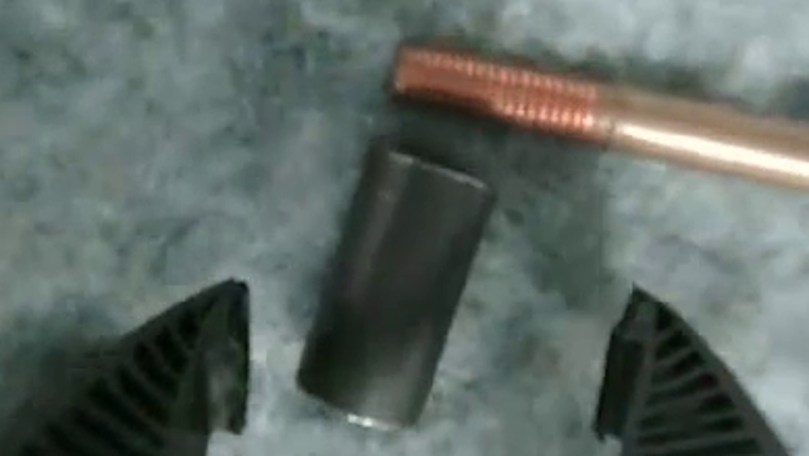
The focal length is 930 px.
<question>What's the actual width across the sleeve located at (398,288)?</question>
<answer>1.8 centimetres</answer>
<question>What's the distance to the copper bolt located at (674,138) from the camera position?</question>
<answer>12.4 centimetres</answer>
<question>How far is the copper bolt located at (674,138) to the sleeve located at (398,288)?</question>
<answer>4.2 centimetres</answer>
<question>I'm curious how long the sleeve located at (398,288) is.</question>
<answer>3.5 centimetres</answer>
